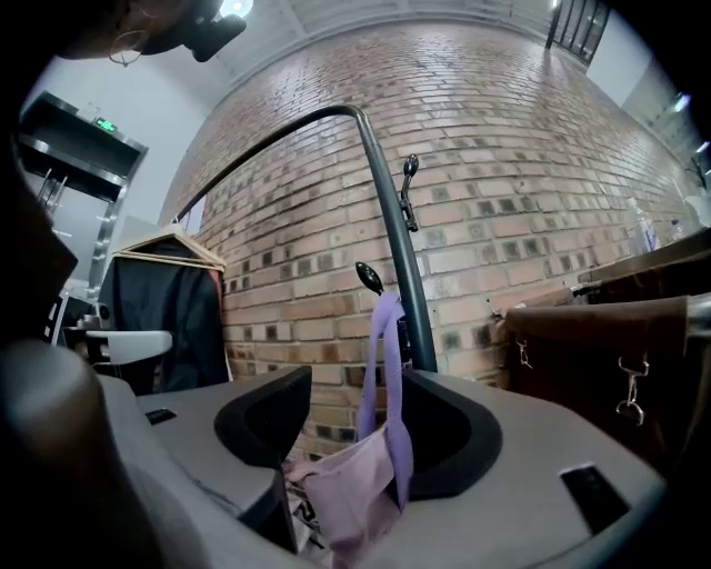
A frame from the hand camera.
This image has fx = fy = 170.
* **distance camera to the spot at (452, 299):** 14.2in.
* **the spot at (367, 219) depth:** 17.6in.
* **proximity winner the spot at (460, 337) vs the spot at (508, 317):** The spot at (508, 317).
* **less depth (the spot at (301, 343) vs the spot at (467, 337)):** The spot at (467, 337).
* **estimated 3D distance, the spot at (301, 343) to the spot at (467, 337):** 16.9in.
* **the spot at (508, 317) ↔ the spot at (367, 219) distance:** 15.7in.
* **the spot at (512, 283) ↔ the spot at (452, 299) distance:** 6.4in.
